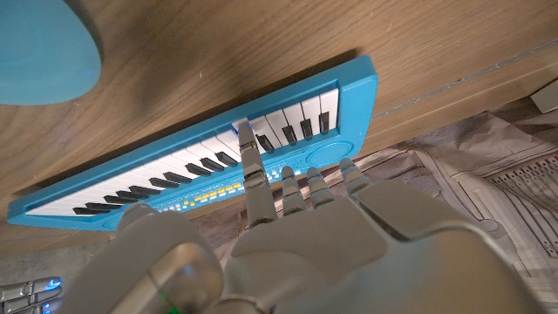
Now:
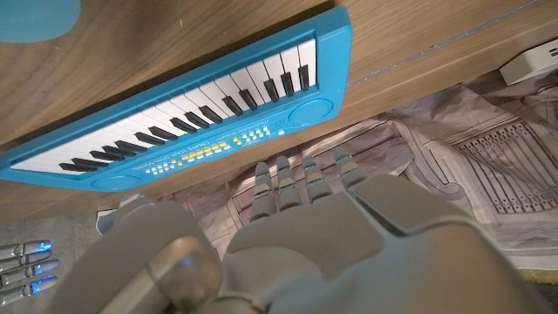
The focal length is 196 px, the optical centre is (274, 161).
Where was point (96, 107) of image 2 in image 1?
[113, 153]
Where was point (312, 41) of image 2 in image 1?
[335, 91]
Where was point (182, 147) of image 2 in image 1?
[196, 189]
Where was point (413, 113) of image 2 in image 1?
[436, 142]
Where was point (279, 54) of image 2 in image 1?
[300, 103]
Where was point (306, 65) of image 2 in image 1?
[327, 112]
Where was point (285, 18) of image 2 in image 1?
[307, 65]
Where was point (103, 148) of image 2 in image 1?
[116, 193]
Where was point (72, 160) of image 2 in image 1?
[86, 205]
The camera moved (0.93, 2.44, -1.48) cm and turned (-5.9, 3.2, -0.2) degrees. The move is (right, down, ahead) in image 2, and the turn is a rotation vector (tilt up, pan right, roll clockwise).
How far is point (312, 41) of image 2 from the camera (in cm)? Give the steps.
Match in image 1: (335, 91)
Lens distortion: small, but non-square pixels can throw off triangulation
Depth by eye ≈ 16.4 cm
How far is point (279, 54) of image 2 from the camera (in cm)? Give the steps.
Match in image 1: (300, 103)
Lens distortion: small, but non-square pixels can throw off triangulation
Depth by eye ≈ 16.9 cm
